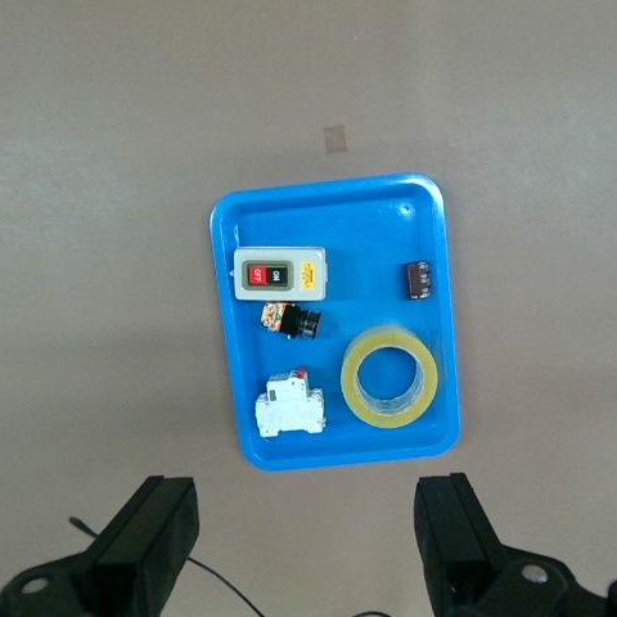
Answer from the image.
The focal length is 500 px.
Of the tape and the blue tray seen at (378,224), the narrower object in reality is the tape.
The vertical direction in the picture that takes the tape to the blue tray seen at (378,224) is up.
